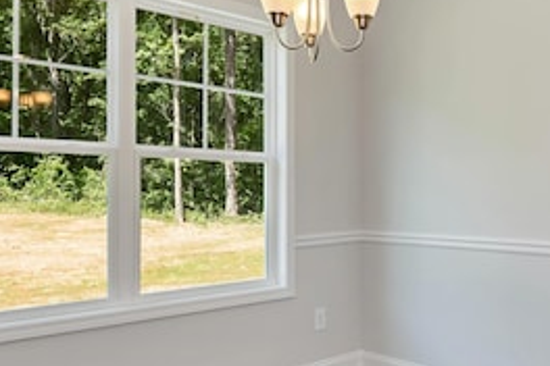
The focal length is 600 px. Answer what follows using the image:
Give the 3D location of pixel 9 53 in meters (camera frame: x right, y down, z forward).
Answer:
(-1.15, -0.57, 2.82)

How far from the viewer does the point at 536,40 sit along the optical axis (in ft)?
9.98

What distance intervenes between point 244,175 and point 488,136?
1.43m

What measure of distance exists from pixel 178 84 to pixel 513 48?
5.99ft

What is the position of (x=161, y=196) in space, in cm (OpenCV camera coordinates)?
(-58, 7, 327)

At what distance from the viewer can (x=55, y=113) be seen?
9.65 ft

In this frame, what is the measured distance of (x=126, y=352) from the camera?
10.1ft

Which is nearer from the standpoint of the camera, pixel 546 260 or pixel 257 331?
pixel 546 260

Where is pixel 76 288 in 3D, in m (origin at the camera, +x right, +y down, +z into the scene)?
(-0.93, 0.50, 3.02)

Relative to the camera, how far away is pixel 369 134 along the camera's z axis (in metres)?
3.98

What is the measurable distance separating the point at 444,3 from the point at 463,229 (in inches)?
53.5

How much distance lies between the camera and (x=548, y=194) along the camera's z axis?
2990 mm

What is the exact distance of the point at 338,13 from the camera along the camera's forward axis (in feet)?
13.0

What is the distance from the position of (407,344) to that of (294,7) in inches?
95.8

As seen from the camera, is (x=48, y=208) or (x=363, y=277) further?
(x=363, y=277)

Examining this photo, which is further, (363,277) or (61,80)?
(363,277)

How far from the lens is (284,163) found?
367 centimetres

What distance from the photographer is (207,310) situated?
3.34m

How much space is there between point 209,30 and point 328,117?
93 cm

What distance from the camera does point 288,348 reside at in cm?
367

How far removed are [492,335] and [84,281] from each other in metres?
2.16
